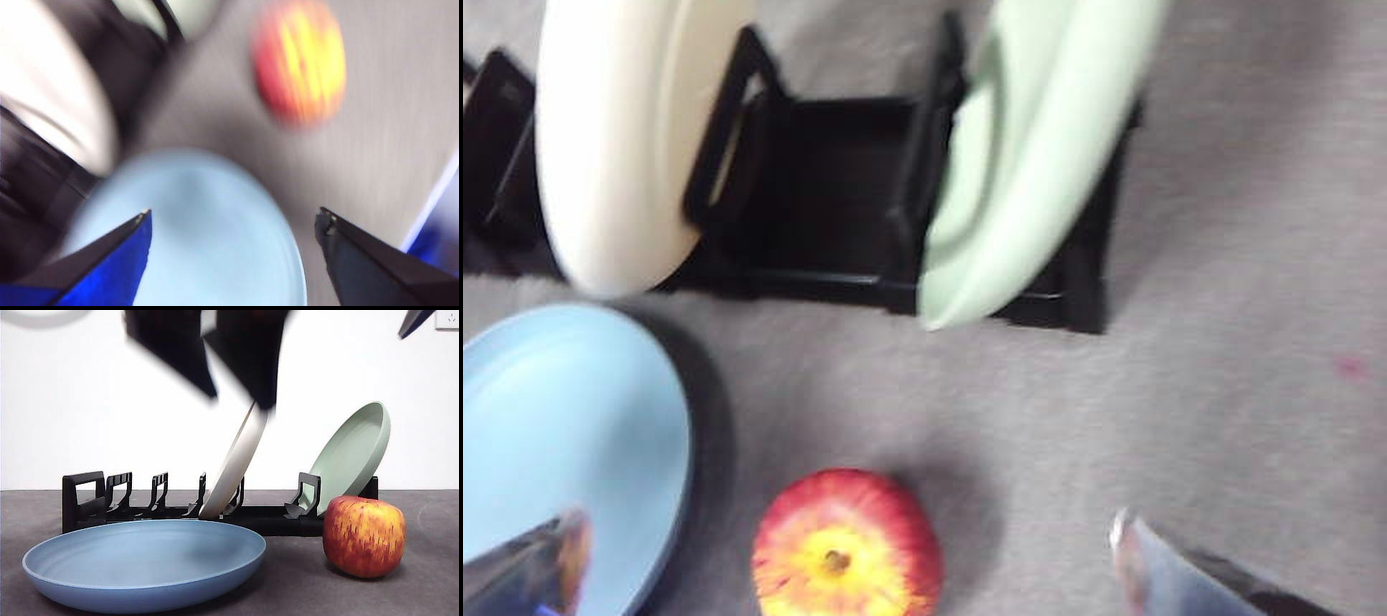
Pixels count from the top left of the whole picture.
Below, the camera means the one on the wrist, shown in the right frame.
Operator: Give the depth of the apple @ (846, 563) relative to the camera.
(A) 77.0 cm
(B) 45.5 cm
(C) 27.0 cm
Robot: C
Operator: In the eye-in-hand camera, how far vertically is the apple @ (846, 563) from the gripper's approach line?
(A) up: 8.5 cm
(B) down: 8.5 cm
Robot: B
